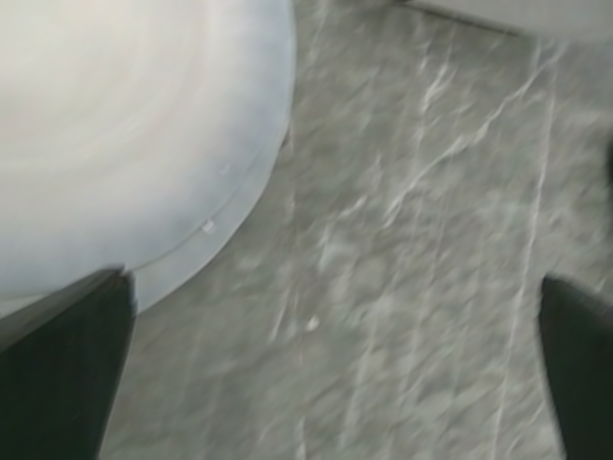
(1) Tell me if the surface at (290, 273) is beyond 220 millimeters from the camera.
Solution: yep
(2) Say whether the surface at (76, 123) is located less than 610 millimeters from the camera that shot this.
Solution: yep
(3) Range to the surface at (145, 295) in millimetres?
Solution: 232 millimeters
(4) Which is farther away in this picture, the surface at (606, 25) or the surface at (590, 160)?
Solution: the surface at (590, 160)
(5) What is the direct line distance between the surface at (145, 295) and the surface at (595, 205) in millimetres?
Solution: 351 millimeters
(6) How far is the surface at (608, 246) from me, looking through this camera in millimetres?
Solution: 478 millimeters
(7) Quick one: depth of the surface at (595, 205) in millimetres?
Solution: 474 millimeters
